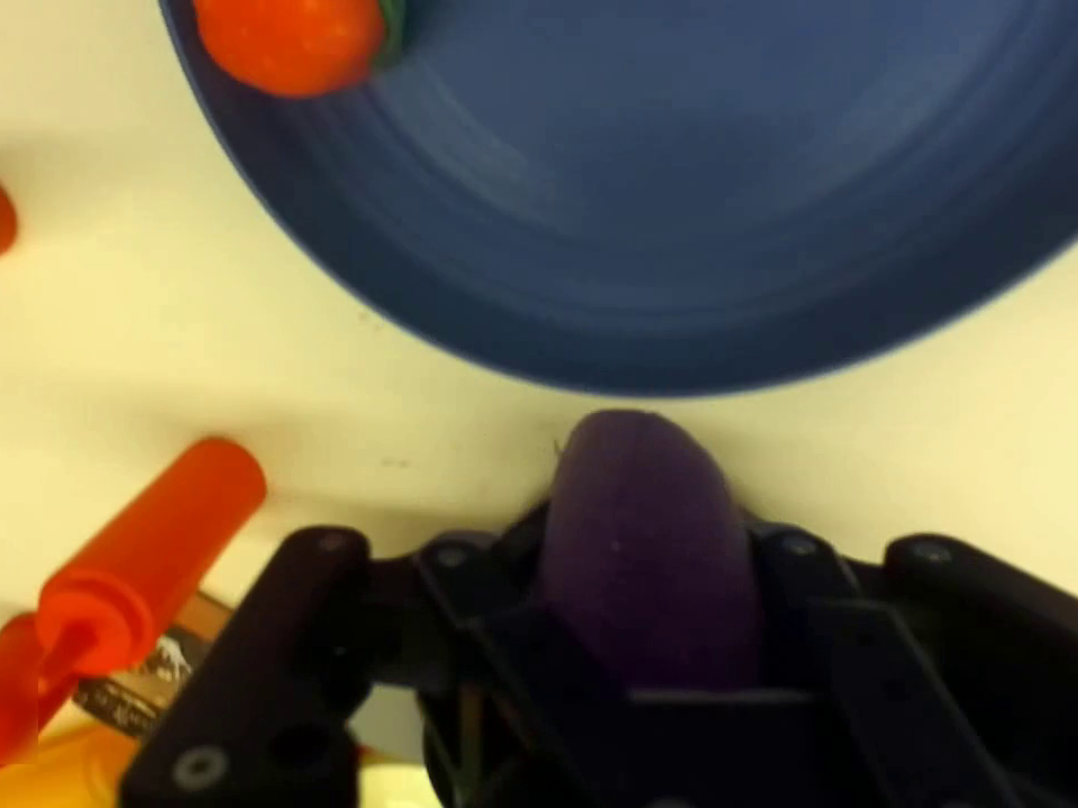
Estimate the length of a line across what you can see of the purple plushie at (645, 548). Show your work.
Actual size ≈ 3.1 cm
Edge pixels: (543, 548), (749, 550)
Apparent size = sqrt((749 - 543)^2 + (550 - 548)^2) = 206 px
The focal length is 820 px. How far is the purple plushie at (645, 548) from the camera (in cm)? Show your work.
Depth = focal length * actual size / apparent size = 820 * 3.1 / 206 = 12.3 cm
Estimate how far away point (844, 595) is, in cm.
11.0
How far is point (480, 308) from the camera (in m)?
0.235
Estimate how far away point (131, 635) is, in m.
0.225
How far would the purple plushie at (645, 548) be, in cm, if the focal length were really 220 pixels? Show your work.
Depth = focal length * actual size / apparent size = 220 * 3.1 / 206 = 3.3 cm
